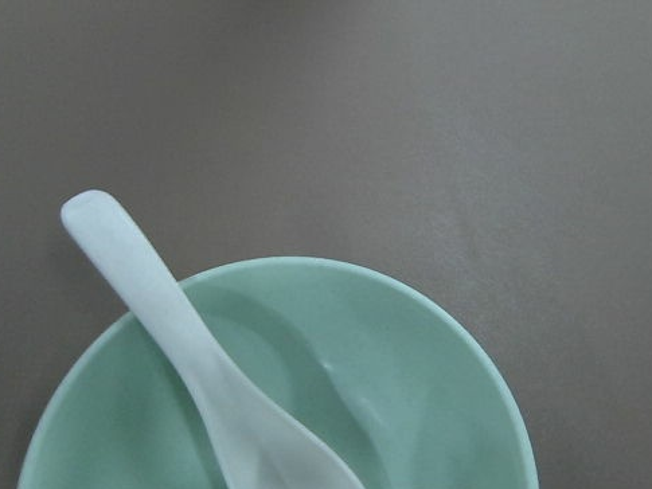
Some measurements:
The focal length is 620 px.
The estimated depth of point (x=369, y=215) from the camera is 0.290 meters.
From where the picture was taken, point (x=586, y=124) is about 0.328 meters away.
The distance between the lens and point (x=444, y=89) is 0.343 meters.
